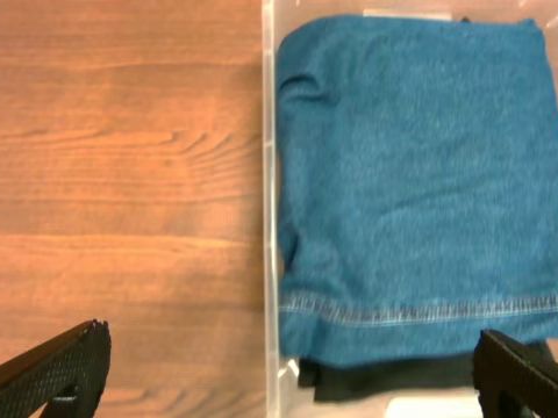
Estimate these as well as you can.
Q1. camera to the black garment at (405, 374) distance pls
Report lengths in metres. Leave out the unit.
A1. 0.317

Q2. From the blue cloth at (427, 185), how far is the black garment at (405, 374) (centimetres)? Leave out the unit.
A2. 16.2

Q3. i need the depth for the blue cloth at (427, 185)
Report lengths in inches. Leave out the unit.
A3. 12.3

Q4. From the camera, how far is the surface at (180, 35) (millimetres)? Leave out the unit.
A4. 465

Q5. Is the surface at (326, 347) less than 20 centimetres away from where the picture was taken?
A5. No.

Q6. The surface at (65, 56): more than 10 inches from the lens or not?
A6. Yes.

